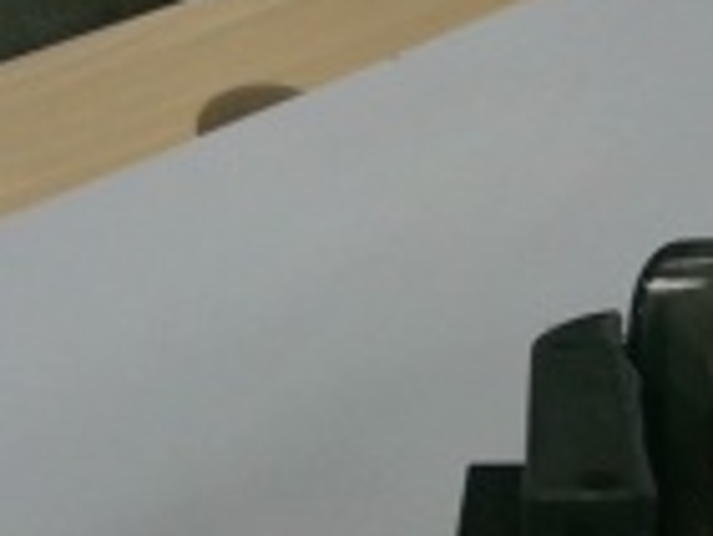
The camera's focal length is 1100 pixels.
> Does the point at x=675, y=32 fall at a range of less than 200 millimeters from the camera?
Nope.
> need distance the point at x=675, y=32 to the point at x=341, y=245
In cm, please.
Approx. 18.3 centimeters.
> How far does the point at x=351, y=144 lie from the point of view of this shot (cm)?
Approx. 39.6 centimeters.
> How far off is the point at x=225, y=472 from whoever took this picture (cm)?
Approx. 30.3 centimeters.
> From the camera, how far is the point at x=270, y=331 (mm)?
Approx. 338 millimeters.
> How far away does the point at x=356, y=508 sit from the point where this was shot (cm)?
Approx. 29.5 centimeters.
